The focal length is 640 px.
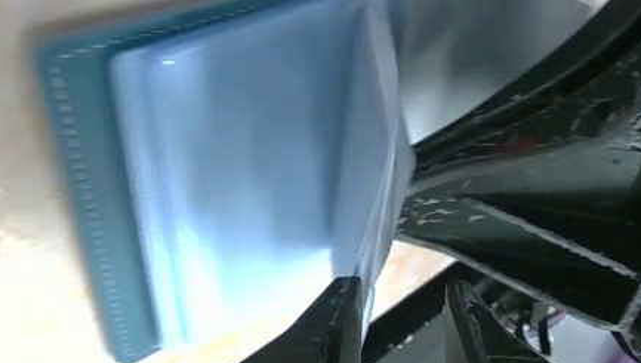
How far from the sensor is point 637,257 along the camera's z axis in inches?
5.64

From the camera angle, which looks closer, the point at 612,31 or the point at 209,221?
the point at 612,31

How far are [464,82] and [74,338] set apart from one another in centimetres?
12.9

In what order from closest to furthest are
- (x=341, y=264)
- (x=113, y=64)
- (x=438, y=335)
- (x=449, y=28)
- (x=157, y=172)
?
(x=113, y=64) < (x=157, y=172) < (x=449, y=28) < (x=341, y=264) < (x=438, y=335)

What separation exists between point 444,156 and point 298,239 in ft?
0.197

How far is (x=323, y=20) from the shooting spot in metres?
0.156

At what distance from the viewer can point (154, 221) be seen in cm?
16.1

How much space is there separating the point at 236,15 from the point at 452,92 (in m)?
0.073

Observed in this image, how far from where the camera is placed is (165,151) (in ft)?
0.495

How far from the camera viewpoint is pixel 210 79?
146 mm

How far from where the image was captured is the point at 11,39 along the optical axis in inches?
4.74

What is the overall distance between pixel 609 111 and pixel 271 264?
0.365ft

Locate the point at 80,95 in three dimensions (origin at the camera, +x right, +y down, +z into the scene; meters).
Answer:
(-0.047, -0.017, 0.134)

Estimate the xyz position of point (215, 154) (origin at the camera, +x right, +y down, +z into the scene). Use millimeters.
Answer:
(-25, -6, 160)

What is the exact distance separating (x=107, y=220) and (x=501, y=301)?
0.258 m

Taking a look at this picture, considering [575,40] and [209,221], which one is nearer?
[575,40]

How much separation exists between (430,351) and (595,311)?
195 millimetres

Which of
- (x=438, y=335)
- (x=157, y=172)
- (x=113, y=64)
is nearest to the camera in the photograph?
(x=113, y=64)

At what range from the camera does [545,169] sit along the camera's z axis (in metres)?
0.144

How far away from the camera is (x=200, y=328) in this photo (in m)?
0.194

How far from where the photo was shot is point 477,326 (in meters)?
0.105

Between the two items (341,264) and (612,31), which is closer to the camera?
(612,31)

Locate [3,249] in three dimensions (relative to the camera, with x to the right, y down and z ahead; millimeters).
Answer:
(-67, 15, 145)
